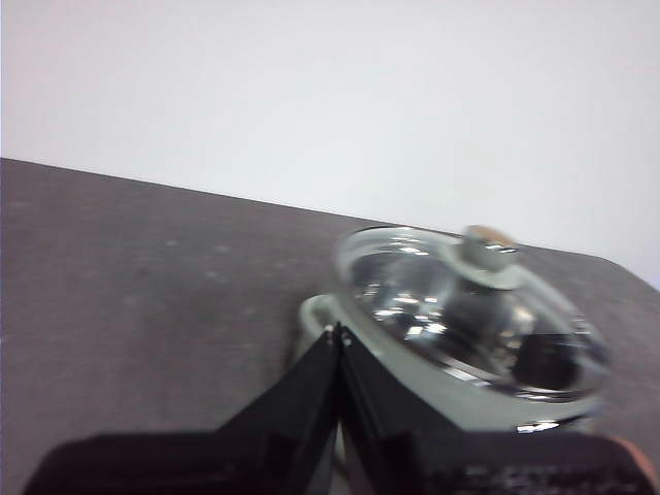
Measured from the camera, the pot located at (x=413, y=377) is 30.8 centimeters away.
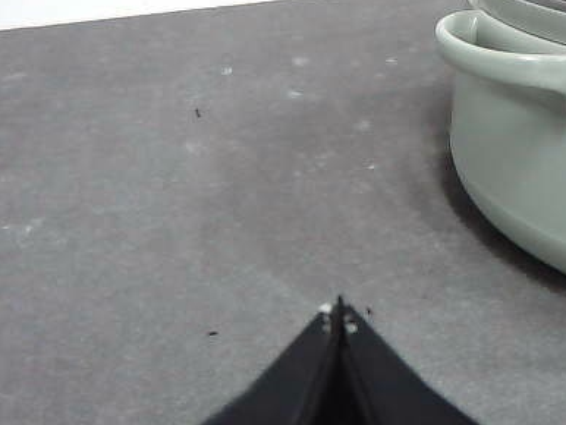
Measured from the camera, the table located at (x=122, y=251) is 37.3 centimeters away.
